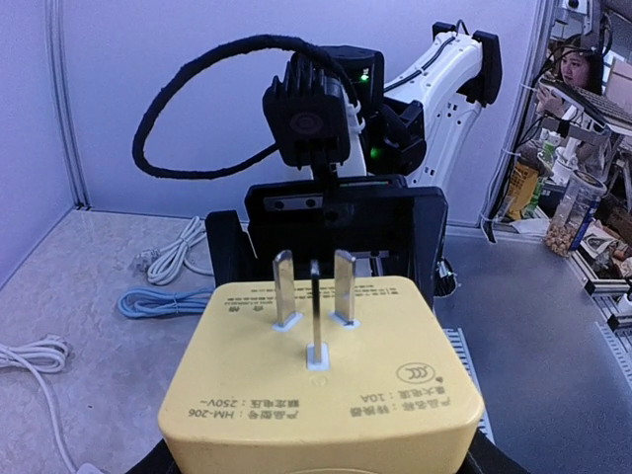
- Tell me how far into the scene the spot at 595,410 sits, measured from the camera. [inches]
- 15.2 inches
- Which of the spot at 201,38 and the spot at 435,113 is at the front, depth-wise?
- the spot at 435,113
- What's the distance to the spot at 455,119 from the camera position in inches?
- 17.9 inches
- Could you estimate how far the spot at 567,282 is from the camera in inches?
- 25.6 inches
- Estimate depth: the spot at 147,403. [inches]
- 14.7 inches
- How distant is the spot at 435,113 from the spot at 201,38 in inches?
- 19.3 inches
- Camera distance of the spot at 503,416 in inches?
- 15.6 inches
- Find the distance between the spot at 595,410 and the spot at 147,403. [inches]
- 26.4 inches
